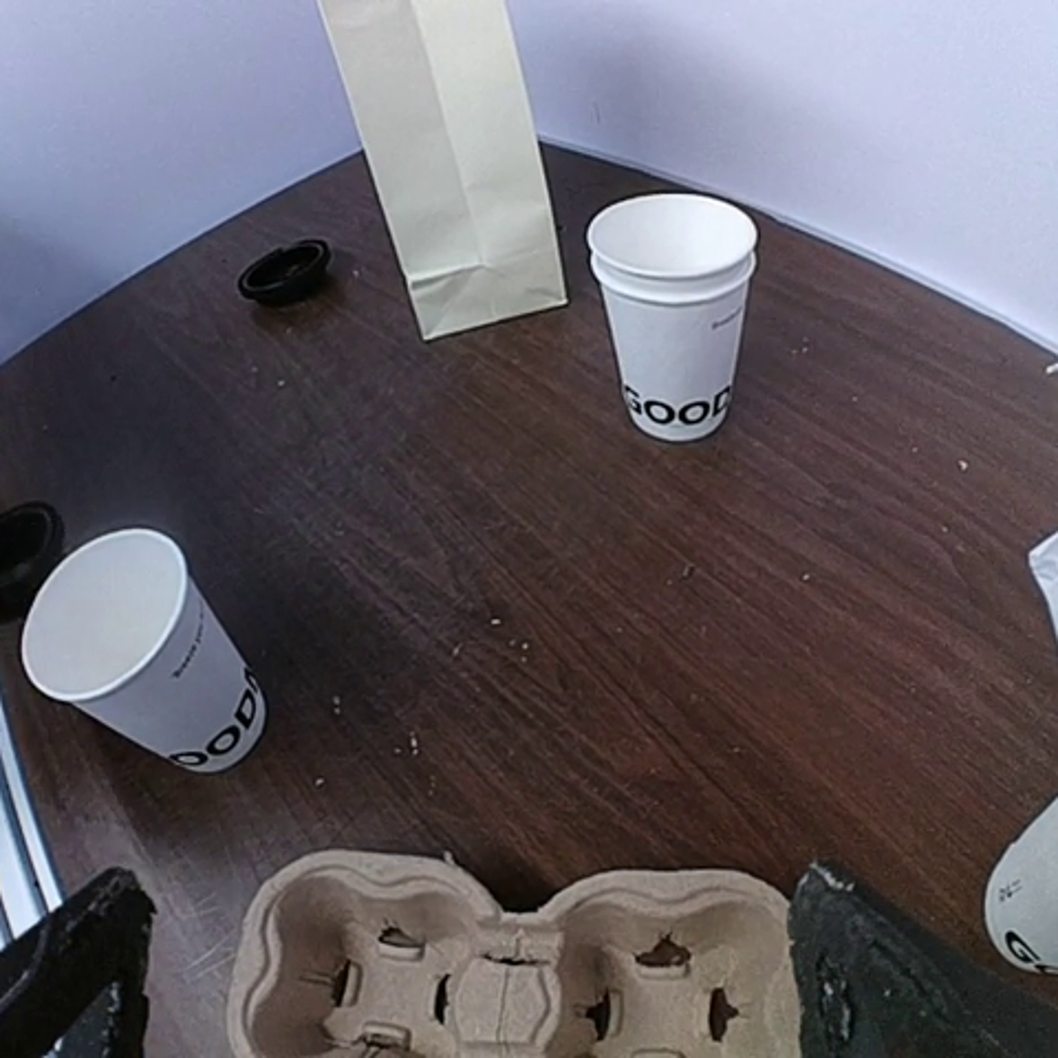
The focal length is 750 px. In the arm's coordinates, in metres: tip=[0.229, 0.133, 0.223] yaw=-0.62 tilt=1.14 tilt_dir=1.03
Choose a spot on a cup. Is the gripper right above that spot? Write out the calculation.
Cup: at (128, 644)
Spot straight below the gripper: (571, 1008)
Error right in the picture ≈ -0.160 m
Error up in the picture ≈ 0.131 m
Picture right, in the arm's axes = (cos(yaw), sin(yaw)) = (cos(-0.62), sin(-0.62)) = (0.814, -0.581)
Picture up, in the arm's axes = (-sin(yaw), cos(yaw)) = (0.581, 0.814)
Move = error right × picture right + error up × picture up = -0.160 × (0.814, -0.581) + 0.131 × (0.581, 0.814) = (-0.054, 0.200) m
Goal = tip + move = (0.229, 0.133) + (-0.054, 0.200) = (0.175, 0.333) m
Distance to move = √((-0.054)² + 0.200²) = 0.207 m
Lined up (within 0.02 m)? 0.207 ≥ 0.02, so no
